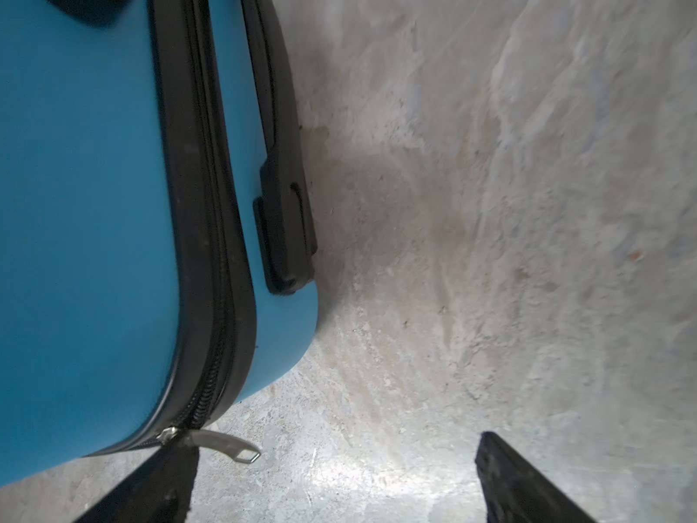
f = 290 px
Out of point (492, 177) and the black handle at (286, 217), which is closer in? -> The black handle at (286, 217).
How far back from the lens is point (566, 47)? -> About 16.1 cm.
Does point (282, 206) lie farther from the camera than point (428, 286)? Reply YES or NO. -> NO.
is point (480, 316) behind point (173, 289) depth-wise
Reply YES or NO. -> YES.
